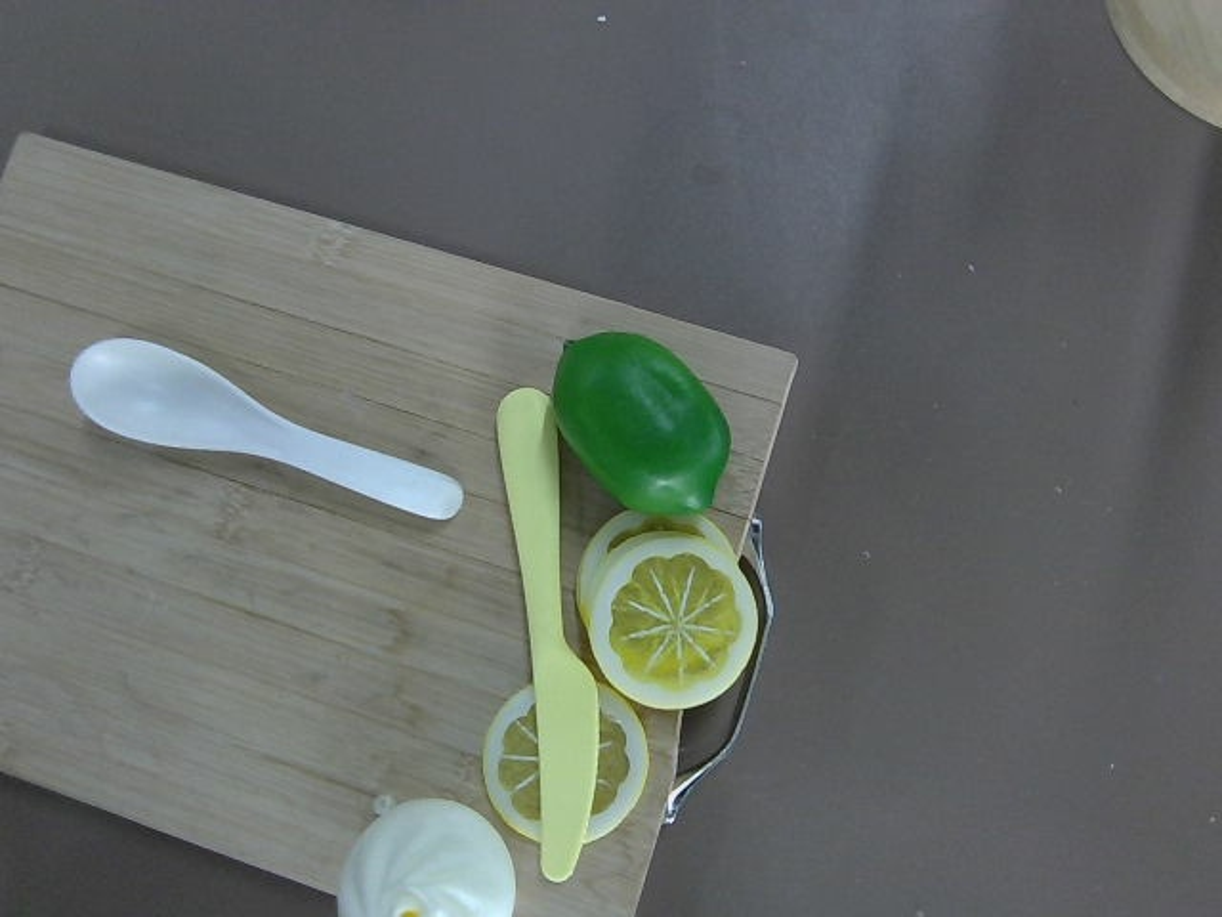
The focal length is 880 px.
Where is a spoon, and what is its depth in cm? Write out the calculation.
Pixel: (142, 390)
Opposite edges: (70, 371), (417, 464)
Size in pixels = sqrt((417 - 70)^2 + (464 - 371)^2) = 359 px
Actual size: about 13.4 cm
Distance = focal length * actual size / size in pixels = 880 * 13.4 / 359 = 32.8 cm
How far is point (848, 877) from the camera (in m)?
0.324
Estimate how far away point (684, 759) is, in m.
0.330
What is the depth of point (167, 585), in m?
0.338
